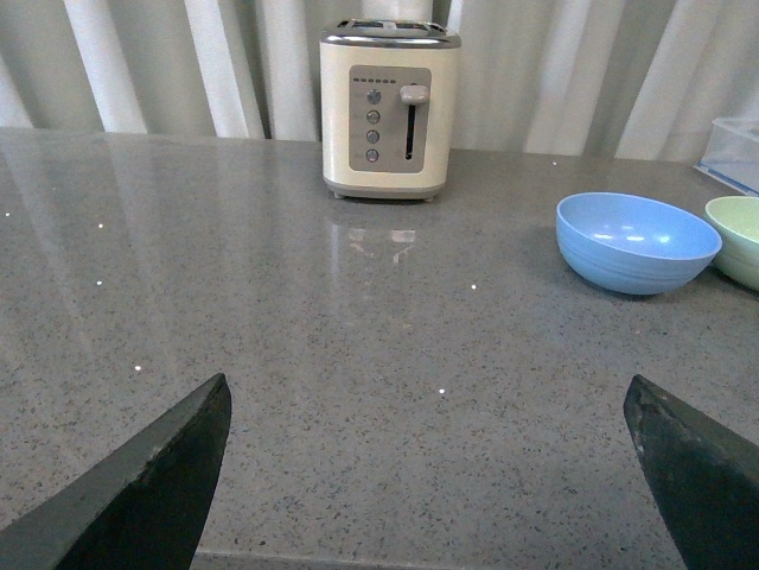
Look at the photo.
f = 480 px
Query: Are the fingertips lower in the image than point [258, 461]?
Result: No.
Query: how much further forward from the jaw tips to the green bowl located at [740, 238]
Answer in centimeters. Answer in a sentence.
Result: In the pointing direction, the distance still to close between the jaws and the green bowl located at [740, 238] is 30.2 cm.
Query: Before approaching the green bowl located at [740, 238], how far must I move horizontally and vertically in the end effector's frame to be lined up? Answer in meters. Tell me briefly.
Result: Go 0.310 m right and 0.095 m down.
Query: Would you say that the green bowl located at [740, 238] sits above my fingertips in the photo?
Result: Yes.
